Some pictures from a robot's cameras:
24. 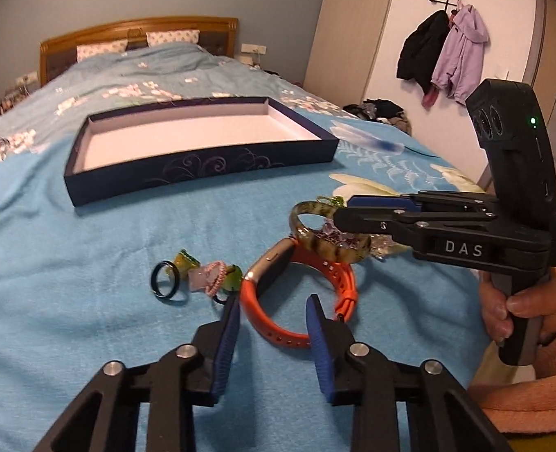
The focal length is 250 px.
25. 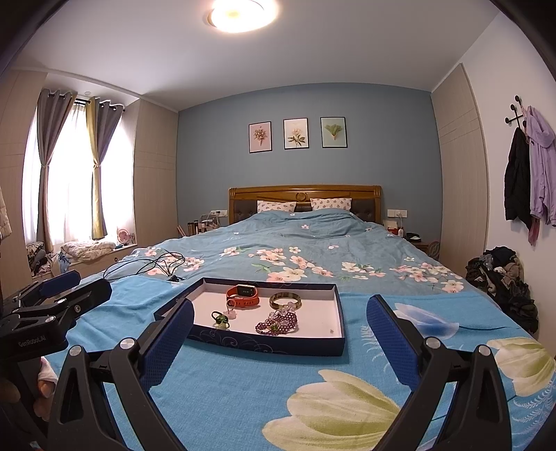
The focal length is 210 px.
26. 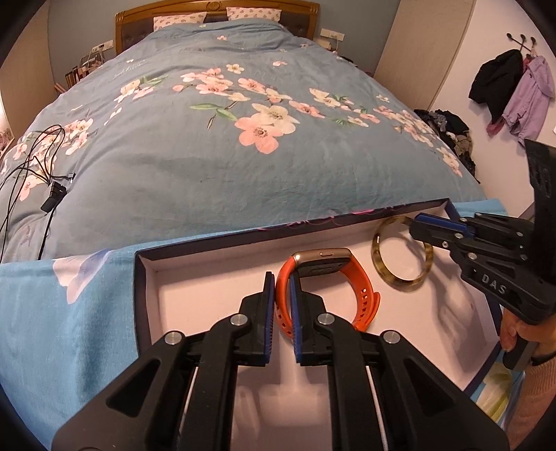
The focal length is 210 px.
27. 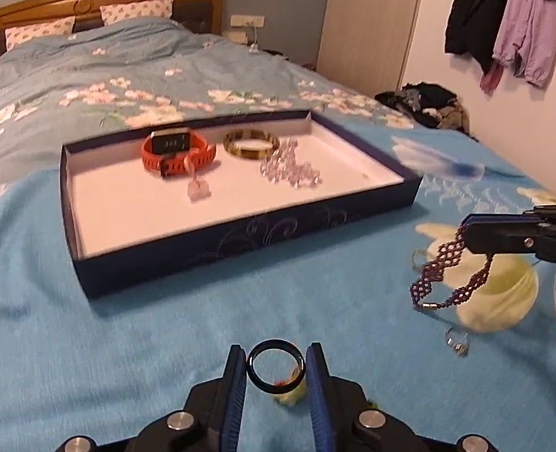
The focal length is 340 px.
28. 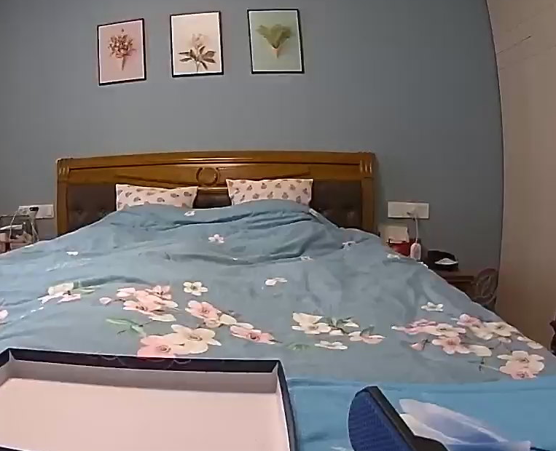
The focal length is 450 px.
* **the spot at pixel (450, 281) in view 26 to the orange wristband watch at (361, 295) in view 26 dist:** 12.6 cm
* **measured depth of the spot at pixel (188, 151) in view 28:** 248.4 cm
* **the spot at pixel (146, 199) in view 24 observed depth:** 19.3 cm
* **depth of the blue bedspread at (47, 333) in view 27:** 15.6 cm
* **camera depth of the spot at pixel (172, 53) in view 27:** 151.5 cm
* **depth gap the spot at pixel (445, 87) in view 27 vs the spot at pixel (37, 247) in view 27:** 147.4 cm
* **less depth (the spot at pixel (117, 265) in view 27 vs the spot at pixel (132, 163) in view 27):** The spot at pixel (117, 265) in view 27
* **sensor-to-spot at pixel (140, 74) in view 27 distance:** 93.6 cm
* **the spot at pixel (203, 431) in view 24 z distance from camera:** 8.1 cm
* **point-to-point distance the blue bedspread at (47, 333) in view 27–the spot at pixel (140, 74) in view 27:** 98.9 cm
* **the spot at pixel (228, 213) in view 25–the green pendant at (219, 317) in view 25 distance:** 244.3 cm
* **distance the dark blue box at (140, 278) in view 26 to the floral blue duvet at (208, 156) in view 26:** 21.9 cm
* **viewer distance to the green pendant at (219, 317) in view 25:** 33.8 cm
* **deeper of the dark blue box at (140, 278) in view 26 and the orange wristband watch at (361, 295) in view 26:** The orange wristband watch
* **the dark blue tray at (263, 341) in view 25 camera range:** 26.2 cm
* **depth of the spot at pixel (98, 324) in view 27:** 16.9 cm
